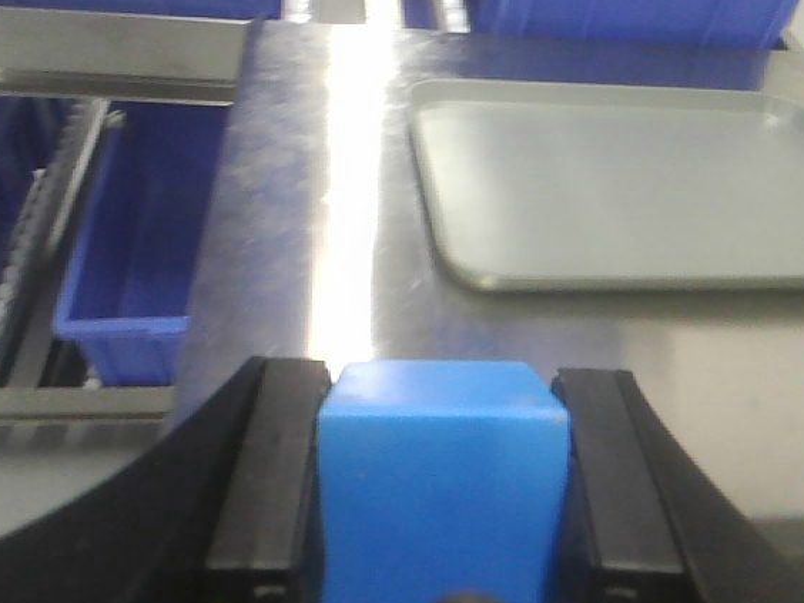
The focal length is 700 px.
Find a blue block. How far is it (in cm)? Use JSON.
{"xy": [444, 523], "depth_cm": 9.7}
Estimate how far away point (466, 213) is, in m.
0.45
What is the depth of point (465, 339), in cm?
36.4
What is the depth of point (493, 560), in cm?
9.9
